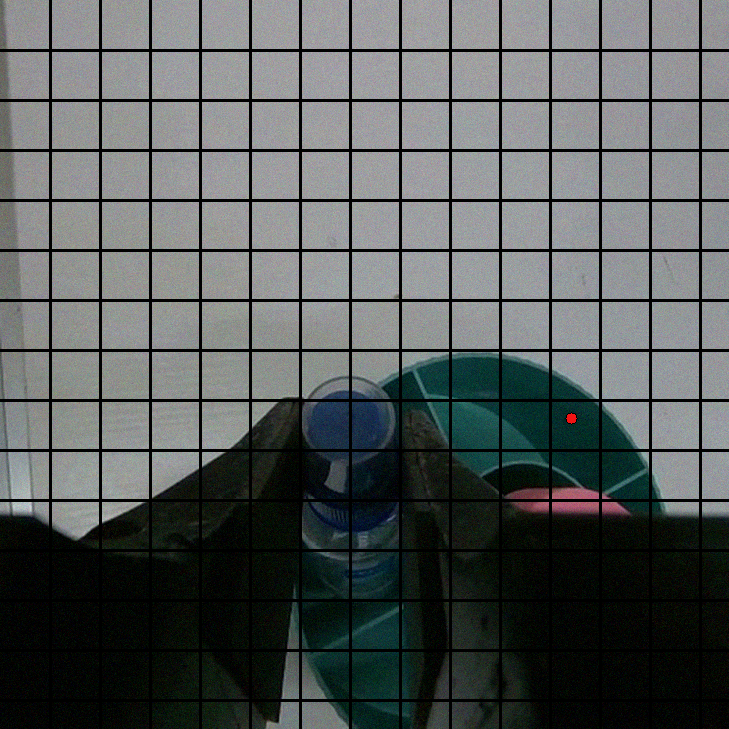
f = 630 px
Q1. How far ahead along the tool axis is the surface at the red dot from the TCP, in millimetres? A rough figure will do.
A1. 61 mm

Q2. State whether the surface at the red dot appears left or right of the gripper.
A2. Right

